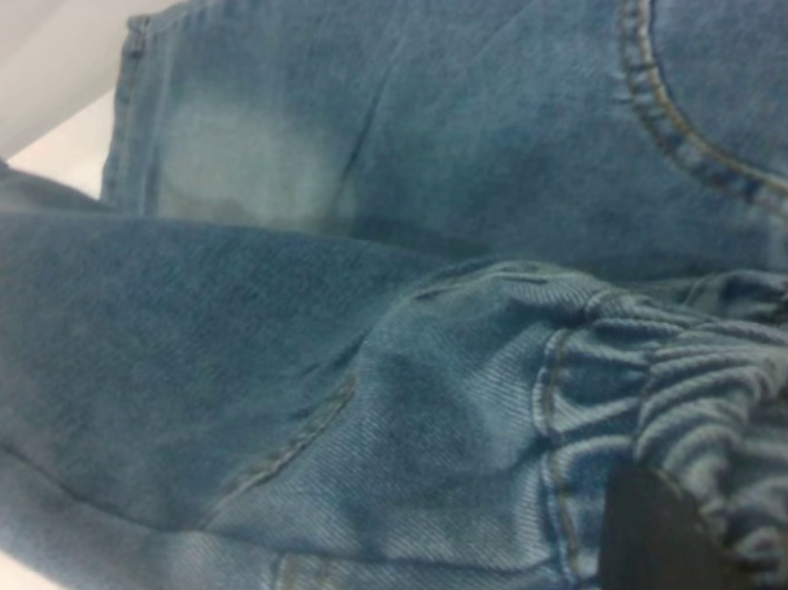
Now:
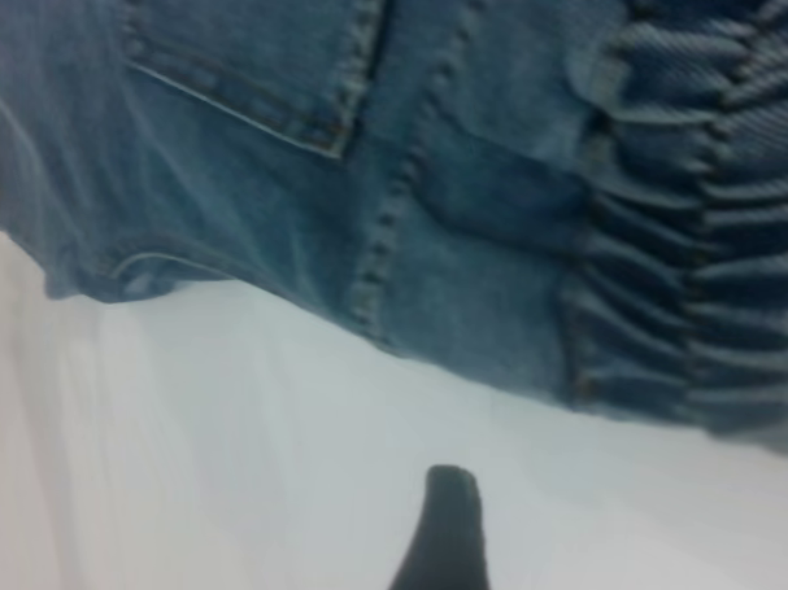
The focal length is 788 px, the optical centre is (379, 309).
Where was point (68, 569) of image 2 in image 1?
out of view
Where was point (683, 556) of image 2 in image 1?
out of view
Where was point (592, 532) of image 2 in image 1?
out of view
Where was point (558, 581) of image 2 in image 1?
out of view
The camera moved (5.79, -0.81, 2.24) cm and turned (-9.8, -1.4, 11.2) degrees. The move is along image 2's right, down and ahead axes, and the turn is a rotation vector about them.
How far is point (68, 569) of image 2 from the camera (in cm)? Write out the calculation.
Same point in image 1: out of view, so can't triangulate
Estimated depth ≈ 57.4 cm
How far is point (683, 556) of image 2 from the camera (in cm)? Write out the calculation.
Same point in image 1: out of view, so can't triangulate
Estimated depth ≈ 19.1 cm
